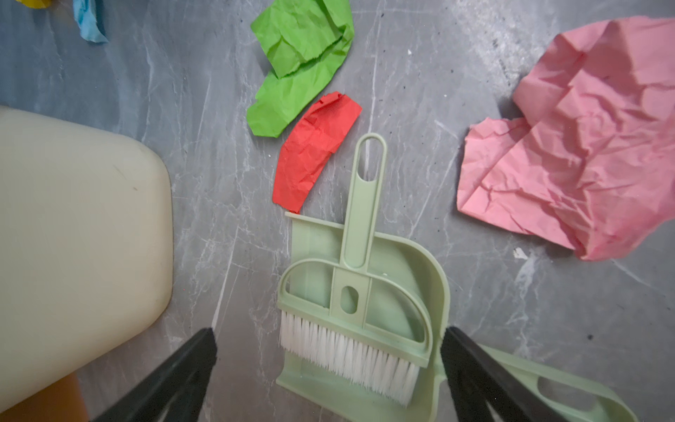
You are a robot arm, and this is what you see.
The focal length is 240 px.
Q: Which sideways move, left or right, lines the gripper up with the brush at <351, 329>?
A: Right.
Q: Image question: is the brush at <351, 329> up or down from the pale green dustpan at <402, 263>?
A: Down.
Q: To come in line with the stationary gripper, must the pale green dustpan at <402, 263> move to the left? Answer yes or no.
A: Yes.
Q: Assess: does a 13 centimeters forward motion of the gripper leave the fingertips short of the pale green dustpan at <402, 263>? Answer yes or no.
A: No.
